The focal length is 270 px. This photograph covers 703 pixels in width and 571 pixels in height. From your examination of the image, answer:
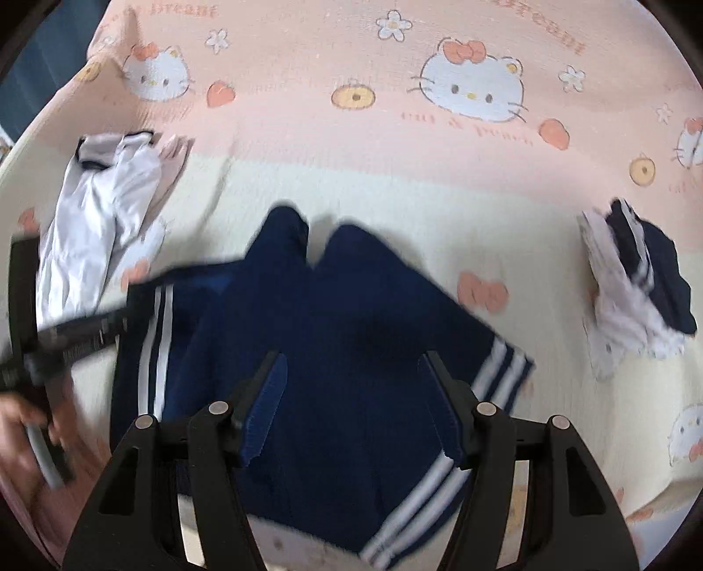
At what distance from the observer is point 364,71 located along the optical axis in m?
0.318

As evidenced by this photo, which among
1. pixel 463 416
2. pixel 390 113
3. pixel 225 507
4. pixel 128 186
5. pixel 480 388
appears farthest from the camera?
pixel 390 113

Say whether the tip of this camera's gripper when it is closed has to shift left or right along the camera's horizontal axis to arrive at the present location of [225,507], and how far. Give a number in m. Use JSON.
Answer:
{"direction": "left", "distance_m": 0.027}

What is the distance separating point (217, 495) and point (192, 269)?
0.241m

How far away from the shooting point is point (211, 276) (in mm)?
232

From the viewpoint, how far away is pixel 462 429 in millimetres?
66

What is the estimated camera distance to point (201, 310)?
0.219 metres

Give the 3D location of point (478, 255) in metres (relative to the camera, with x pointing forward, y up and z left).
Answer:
(0.241, 0.035, -0.127)

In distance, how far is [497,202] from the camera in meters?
0.266

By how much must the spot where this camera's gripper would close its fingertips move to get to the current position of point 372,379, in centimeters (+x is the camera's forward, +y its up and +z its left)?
(5.9, -2.8, -1.7)

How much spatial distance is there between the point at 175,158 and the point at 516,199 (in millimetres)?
467

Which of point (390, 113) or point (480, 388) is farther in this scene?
point (390, 113)

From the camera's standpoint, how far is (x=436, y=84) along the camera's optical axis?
0.306 meters

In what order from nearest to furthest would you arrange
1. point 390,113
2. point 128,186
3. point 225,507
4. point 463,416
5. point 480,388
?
point 225,507
point 463,416
point 480,388
point 128,186
point 390,113

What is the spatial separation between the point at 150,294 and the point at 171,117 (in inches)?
17.39

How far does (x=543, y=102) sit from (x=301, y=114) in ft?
1.270

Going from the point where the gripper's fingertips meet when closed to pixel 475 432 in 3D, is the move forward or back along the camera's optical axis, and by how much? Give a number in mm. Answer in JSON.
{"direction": "back", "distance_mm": 65}

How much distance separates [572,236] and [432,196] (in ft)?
0.636

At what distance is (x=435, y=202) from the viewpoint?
0.878 ft

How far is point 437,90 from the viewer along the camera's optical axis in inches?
12.35

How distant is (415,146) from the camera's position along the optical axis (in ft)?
0.995

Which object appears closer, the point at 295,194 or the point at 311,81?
the point at 295,194

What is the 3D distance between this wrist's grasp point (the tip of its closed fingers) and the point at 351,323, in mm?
74

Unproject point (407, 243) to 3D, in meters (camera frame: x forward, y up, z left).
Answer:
(0.249, 0.045, -0.056)

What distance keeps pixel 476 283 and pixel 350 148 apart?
220 mm

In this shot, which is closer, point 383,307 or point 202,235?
point 383,307

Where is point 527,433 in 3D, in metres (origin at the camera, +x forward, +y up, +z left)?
(0.061, -0.044, -0.055)
